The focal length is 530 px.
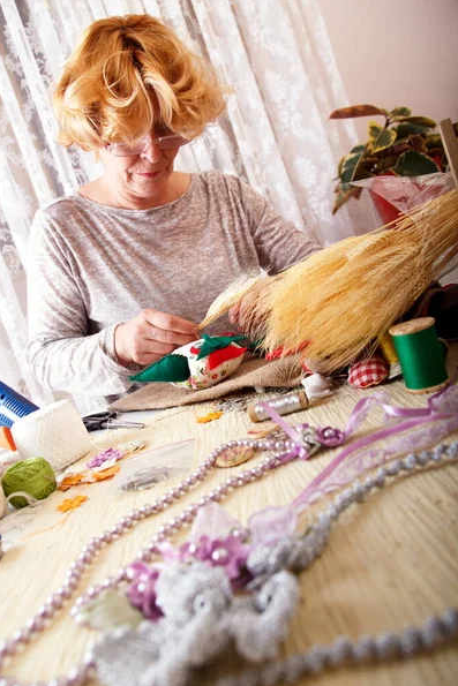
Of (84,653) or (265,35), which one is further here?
(265,35)

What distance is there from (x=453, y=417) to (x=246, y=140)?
54.8 inches

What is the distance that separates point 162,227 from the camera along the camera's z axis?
1.25m

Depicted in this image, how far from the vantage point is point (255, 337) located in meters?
0.89

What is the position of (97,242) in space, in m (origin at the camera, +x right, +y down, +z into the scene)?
(-0.31, -0.23, 1.23)

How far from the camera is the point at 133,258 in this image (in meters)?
1.22

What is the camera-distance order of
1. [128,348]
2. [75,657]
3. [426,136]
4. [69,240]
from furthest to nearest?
1. [426,136]
2. [69,240]
3. [128,348]
4. [75,657]

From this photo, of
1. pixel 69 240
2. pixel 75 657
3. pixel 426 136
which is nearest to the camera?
pixel 75 657

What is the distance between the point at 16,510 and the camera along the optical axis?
68cm

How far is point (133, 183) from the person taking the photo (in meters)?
1.15

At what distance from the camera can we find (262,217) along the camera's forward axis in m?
1.36

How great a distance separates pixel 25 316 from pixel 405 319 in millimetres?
1311

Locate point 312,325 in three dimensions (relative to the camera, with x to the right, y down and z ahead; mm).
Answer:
(100, -21, 636)

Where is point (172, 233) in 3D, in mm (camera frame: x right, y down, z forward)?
(-135, -262, 1262)

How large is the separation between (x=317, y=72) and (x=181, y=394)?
129cm

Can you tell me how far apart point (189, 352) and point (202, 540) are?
19.5 inches

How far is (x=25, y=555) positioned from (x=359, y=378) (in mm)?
442

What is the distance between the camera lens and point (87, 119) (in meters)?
1.00

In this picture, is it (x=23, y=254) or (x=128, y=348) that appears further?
(x=23, y=254)

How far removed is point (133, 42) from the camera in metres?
1.05

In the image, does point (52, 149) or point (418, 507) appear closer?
point (418, 507)

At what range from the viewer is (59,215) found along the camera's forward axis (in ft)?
3.99

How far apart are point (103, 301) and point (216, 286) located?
0.27 metres
